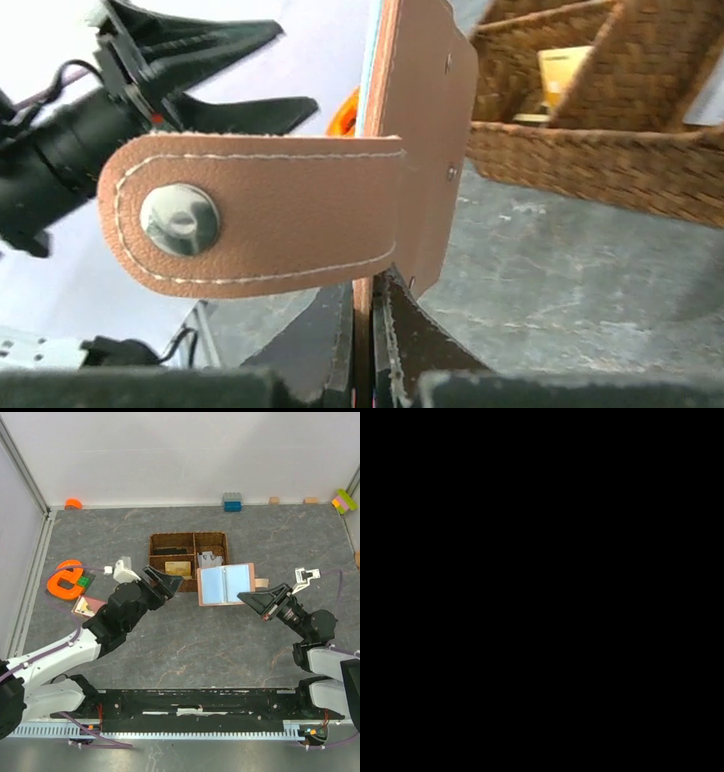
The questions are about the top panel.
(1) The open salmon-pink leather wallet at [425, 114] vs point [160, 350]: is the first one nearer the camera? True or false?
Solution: True
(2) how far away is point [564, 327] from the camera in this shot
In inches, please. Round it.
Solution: 13 inches
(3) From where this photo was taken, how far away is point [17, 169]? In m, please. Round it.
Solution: 0.32 meters
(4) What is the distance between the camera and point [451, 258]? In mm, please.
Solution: 436 millimeters
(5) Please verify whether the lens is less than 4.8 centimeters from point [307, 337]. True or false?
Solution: False
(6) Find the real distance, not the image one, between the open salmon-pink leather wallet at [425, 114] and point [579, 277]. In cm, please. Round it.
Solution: 23 centimeters
